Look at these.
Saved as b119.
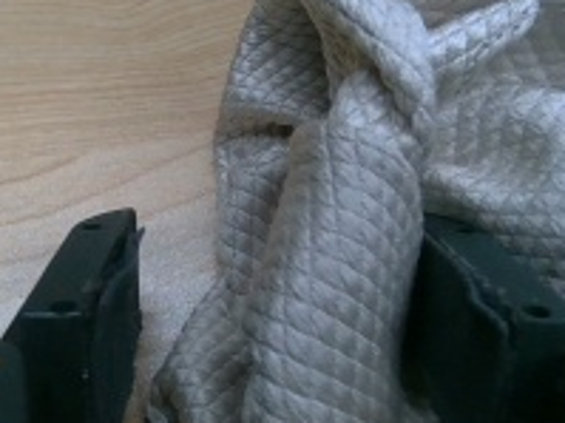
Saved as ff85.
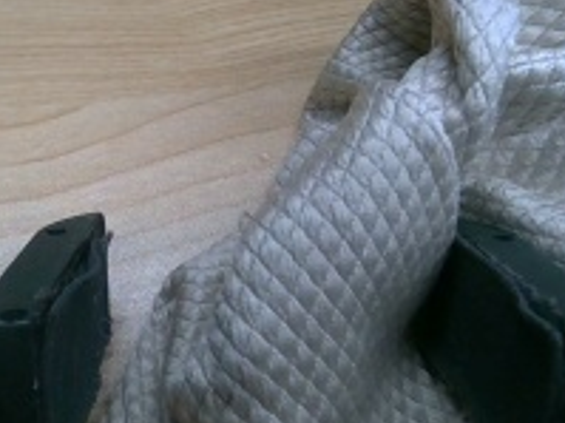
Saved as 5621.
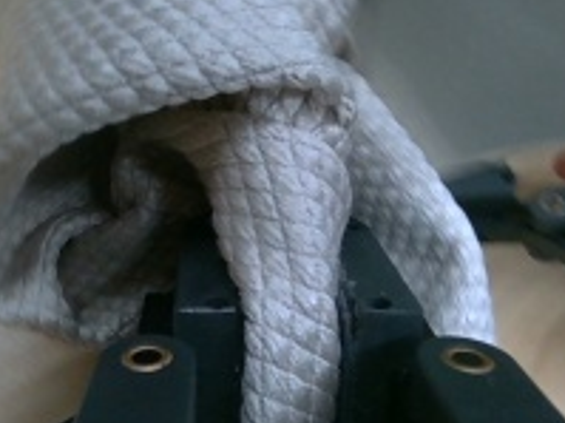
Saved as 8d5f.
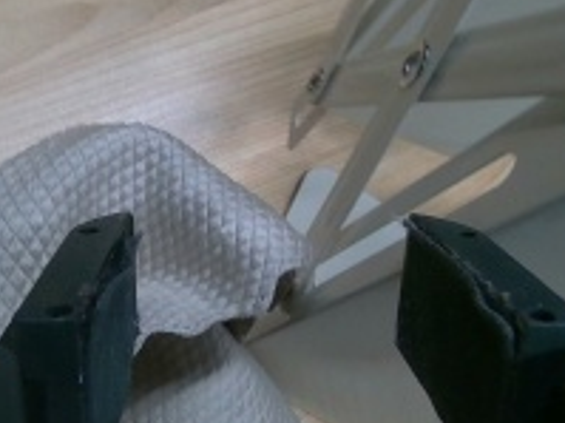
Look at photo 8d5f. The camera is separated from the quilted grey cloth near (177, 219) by 13.3 cm.
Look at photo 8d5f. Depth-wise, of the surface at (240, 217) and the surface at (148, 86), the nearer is the surface at (240, 217).
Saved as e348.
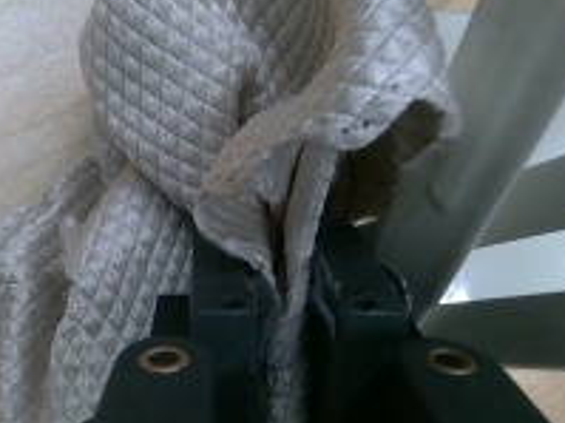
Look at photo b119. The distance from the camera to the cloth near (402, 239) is 8.5 cm.
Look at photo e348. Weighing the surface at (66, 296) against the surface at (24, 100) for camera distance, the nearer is the surface at (66, 296).
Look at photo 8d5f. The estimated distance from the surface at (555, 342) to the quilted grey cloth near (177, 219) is 8.1 cm.
